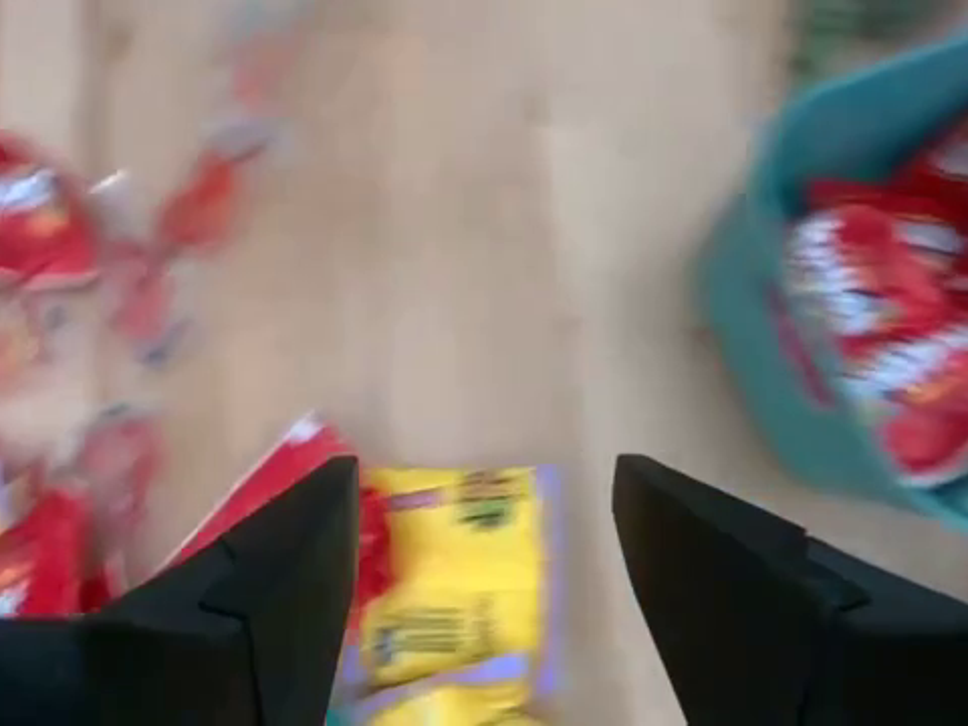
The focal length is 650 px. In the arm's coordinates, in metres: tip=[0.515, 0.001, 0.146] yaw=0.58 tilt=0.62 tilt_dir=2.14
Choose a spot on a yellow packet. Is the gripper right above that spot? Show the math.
Yellow packet: pixel (454, 575)
Where the gripper would land: (450, 514)
Error right in the picture ≈ 0.001 m
Error up in the picture ≈ -0.022 m
Picture right, in the arm's axes = (cos(yaw), sin(yaw)) = (cos(0.58), sin(0.58)) = (0.836, 0.548)
Picture up, in the arm's axes = (-sin(yaw), cos(yaw)) = (-0.548, 0.836)
Move = error right × picture right + error up × picture up = 0.001 × (0.836, 0.548) + (-0.022) × (-0.548, 0.836) = (0.013, -0.018) m
Goal = tip + move = (0.515, 0.001) + (0.013, -0.018) = (0.528, -0.017) m
Length of the move = √(0.013² + (-0.018)²) = 0.022 m
Lined up (within 0.02 m)? 0.022 ≥ 0.02, so no
